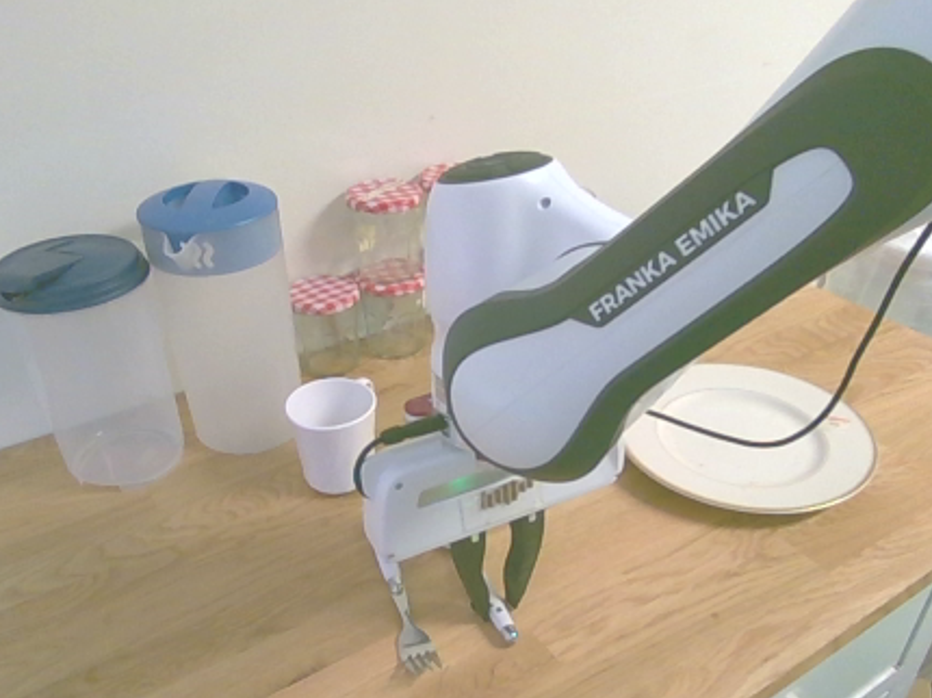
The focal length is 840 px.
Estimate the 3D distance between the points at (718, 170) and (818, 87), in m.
0.04
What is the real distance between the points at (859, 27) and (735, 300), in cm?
10.1
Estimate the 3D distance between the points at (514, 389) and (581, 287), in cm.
5.6
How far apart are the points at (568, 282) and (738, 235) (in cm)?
7.5
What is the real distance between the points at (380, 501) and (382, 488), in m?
0.01
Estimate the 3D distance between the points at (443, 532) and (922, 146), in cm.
38.0
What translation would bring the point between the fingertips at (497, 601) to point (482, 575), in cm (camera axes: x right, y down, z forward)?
-1.3, -2.7, -4.0
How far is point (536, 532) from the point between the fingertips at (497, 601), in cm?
7.5
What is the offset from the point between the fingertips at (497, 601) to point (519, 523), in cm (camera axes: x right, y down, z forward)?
1.5, -6.6, -4.1
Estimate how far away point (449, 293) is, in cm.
49.4
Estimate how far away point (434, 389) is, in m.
0.55
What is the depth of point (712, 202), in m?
0.32
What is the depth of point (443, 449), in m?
0.56
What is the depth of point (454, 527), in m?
0.59
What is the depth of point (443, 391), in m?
0.54
